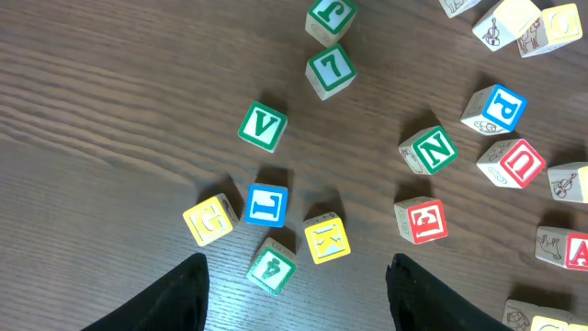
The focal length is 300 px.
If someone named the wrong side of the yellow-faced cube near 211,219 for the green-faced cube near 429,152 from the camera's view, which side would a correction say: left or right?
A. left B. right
B.
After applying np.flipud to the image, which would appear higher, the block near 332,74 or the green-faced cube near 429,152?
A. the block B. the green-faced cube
B.
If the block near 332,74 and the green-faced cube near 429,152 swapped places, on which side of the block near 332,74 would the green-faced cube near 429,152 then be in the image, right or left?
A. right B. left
B.
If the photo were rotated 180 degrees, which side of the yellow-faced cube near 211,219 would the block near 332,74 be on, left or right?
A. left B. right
A.
